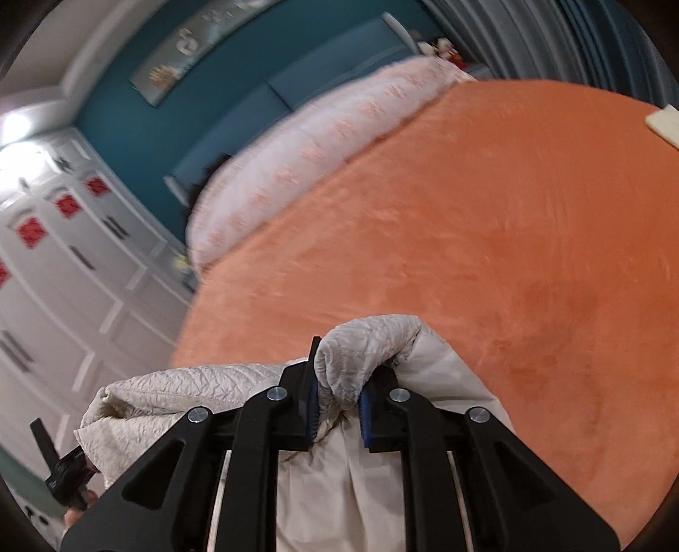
**Question:** What's the distance from my viewpoint to point (x=214, y=191), in inches? Answer in JSON.
**Answer:** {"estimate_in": 43.0}

**Question:** How far from the camera would you say the orange bedspread at (x=467, y=233) is, in inches? Answer in JSON.
**Answer:** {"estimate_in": 14.6}

**Question:** In this picture, how far from the camera is point (x=192, y=170), in inches? Answer in JSON.
**Answer:** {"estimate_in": 58.6}

**Question:** Find the distance between point (x=144, y=118) and the camera. Measure in inches. Answer in JSON.
**Answer:** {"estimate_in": 50.2}

**Question:** How far is point (x=144, y=118) located from point (x=279, y=257), in inches? Answer in JSON.
**Answer:** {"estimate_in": 70.3}

**Question:** What's the distance from my viewpoint to point (x=279, y=257), in inches? Answer in JSON.
**Answer:** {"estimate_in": 29.7}

**Question:** Out of point (x=433, y=77) and point (x=545, y=296), which is closer in? Answer in JSON.
**Answer:** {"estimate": "point (x=545, y=296)"}

